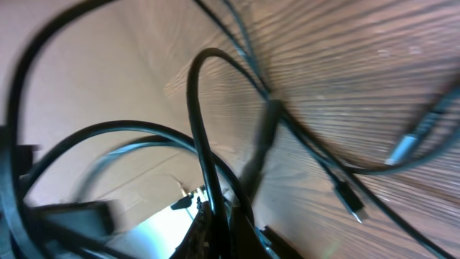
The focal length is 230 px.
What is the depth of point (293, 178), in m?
0.260
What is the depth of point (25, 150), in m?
0.162
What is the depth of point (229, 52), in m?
0.239
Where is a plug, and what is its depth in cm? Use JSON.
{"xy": [348, 198], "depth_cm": 18.0}
